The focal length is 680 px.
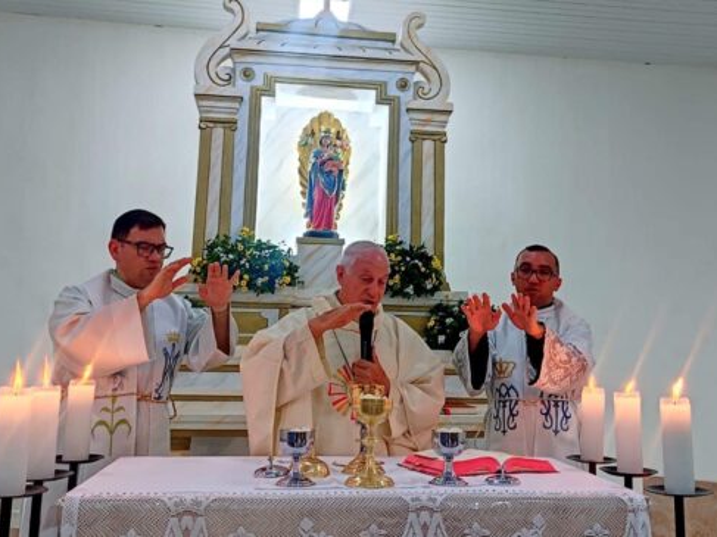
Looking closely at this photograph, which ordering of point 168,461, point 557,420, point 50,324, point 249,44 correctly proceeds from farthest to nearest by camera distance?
point 249,44 > point 557,420 > point 50,324 > point 168,461

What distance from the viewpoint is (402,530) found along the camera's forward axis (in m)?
1.74

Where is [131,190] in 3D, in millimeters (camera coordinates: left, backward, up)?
(2158, -6353, 742)

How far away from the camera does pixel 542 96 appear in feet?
23.6

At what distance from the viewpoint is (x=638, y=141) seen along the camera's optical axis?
23.8 ft

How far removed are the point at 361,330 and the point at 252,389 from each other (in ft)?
1.73

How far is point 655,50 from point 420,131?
308cm

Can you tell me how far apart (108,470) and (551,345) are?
71.6 inches

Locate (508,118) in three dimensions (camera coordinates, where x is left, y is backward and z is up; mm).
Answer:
(-1555, -7091, 1559)

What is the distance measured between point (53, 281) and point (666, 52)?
21.4 feet

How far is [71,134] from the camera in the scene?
634cm

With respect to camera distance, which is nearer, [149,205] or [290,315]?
[290,315]

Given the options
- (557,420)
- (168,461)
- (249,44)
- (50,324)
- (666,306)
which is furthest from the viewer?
(666,306)

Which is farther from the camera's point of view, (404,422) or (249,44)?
(249,44)

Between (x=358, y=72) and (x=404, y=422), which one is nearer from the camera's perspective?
(x=404, y=422)

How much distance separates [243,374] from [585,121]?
5690 millimetres

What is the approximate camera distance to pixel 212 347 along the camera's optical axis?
2.83m

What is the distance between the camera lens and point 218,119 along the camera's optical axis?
18.1 ft

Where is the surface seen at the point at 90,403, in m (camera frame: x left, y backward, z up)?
(0.88, -2.20, -0.45)

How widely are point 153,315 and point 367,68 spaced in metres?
3.60

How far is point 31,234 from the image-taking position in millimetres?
6150

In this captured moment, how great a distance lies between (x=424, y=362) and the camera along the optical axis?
2941 mm

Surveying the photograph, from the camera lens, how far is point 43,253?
615cm
